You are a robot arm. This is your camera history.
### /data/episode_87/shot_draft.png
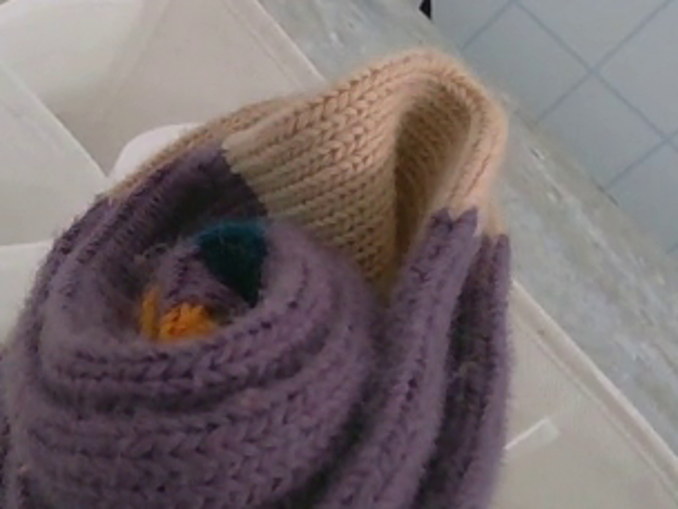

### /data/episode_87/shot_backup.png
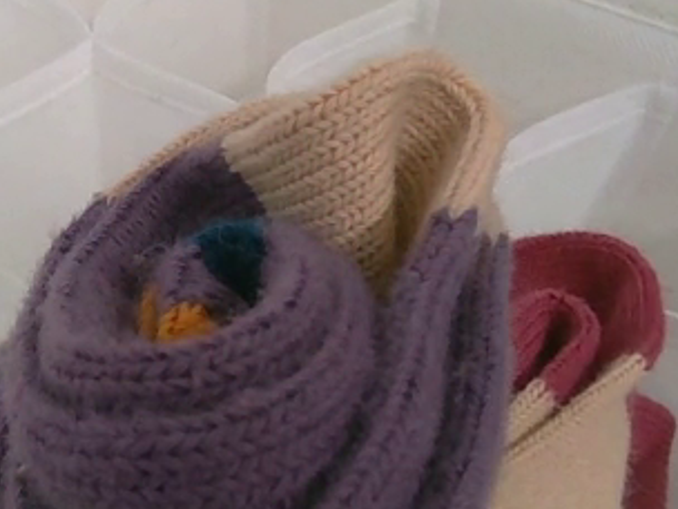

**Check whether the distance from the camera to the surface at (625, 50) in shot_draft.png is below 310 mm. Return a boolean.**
false

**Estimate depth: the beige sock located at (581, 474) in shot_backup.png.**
About 148 mm.

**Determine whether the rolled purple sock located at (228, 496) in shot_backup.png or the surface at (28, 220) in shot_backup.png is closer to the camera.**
The rolled purple sock located at (228, 496) in shot_backup.png is closer to the camera.

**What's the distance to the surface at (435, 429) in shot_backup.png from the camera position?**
Around 73 mm.

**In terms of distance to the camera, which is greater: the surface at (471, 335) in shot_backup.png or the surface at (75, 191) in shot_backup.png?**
The surface at (75, 191) in shot_backup.png, by depth.

